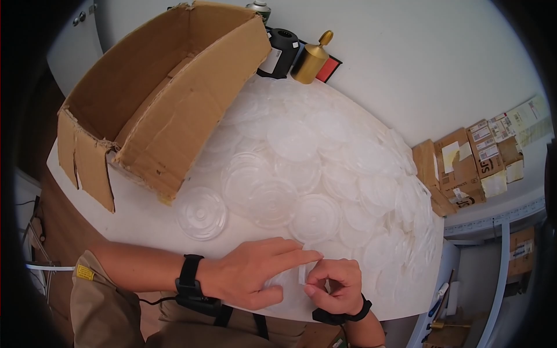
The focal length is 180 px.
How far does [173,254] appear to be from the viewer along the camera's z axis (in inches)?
7.71

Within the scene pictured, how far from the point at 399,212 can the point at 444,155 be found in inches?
13.18

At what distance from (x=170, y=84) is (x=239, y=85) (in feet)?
0.397

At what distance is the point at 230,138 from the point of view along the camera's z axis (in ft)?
0.919

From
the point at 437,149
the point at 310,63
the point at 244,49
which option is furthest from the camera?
the point at 437,149

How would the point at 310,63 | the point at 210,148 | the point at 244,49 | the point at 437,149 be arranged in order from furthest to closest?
the point at 437,149, the point at 310,63, the point at 210,148, the point at 244,49

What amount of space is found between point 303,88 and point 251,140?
0.209 m

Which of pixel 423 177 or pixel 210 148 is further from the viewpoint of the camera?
pixel 423 177

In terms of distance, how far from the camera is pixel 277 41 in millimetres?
303

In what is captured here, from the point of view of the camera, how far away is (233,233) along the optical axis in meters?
0.276

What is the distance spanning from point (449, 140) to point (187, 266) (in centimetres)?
78.2

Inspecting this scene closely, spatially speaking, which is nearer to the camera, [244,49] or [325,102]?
[244,49]

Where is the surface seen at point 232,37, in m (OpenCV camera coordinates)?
(-0.076, -0.204, 0.179)

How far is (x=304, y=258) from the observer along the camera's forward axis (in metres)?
0.212

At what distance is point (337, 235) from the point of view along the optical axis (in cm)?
33.1

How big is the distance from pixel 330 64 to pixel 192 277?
567 millimetres

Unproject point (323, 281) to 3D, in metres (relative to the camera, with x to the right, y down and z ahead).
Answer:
(0.055, 0.149, 0.238)

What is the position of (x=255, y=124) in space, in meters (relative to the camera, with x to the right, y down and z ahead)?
(-0.056, -0.105, 0.302)

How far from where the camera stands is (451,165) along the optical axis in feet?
1.267

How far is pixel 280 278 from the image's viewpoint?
8.82 inches

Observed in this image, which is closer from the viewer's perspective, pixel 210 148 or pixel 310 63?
pixel 210 148

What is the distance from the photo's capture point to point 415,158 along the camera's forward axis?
1.722ft

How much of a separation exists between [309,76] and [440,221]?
0.740 meters
